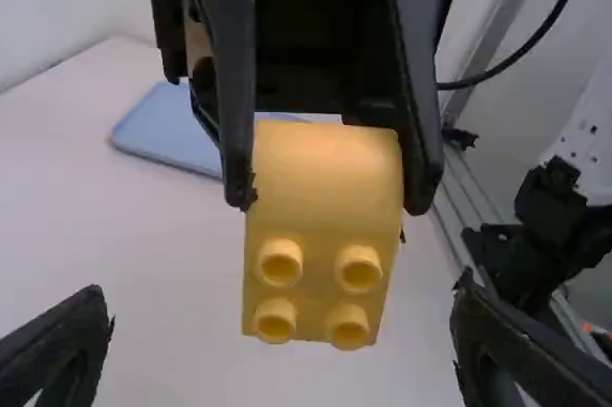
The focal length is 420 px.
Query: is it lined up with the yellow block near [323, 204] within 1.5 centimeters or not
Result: no
